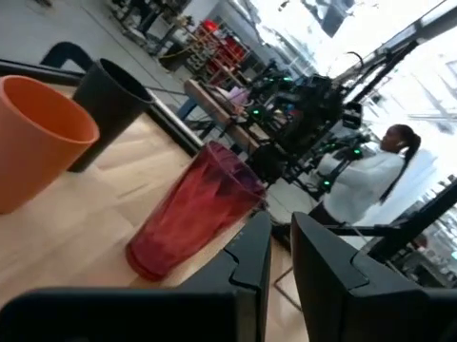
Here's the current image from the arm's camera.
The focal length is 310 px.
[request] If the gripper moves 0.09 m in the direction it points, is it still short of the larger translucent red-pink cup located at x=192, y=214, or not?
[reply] yes
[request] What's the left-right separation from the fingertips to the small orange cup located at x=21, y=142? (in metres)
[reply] From here, 0.182 m to the left.
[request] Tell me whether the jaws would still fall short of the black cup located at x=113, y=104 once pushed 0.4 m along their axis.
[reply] no
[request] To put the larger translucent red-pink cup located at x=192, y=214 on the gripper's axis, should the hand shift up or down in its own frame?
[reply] It's down in the gripper's frame.
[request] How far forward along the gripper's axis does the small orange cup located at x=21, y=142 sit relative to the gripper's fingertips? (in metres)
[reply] 0.119 m more.
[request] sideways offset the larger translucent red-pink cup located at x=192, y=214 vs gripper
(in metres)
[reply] 0.075 m to the left, approximately.
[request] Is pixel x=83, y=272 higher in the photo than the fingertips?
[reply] No.
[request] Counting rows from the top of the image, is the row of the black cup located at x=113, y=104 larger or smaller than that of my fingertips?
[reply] The row number is smaller for the black cup located at x=113, y=104.
